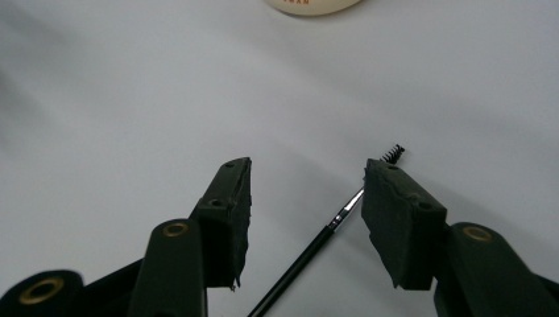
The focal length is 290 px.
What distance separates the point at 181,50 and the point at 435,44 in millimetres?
178

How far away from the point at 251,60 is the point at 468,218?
161 millimetres

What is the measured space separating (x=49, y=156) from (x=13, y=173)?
0.108ft

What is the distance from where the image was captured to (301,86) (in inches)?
7.24

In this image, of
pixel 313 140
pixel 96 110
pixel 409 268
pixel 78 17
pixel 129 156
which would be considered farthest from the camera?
pixel 78 17

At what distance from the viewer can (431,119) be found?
15.6cm

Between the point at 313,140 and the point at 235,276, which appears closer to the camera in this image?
the point at 235,276

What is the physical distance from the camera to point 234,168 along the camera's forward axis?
0.315 feet

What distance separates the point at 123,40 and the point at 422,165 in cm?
25.1

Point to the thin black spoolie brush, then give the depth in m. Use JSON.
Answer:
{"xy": [310, 254], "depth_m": 0.147}

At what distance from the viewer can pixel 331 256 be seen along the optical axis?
0.144 metres

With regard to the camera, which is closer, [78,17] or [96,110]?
[96,110]

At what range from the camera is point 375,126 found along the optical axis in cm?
16.3

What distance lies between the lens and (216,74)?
205 mm

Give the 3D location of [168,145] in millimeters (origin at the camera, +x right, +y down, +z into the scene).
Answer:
(-75, -8, 193)

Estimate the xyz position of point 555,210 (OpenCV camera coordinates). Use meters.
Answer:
(0.124, 0.023, 0.128)

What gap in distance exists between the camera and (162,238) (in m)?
0.066

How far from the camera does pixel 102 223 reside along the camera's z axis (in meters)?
0.185
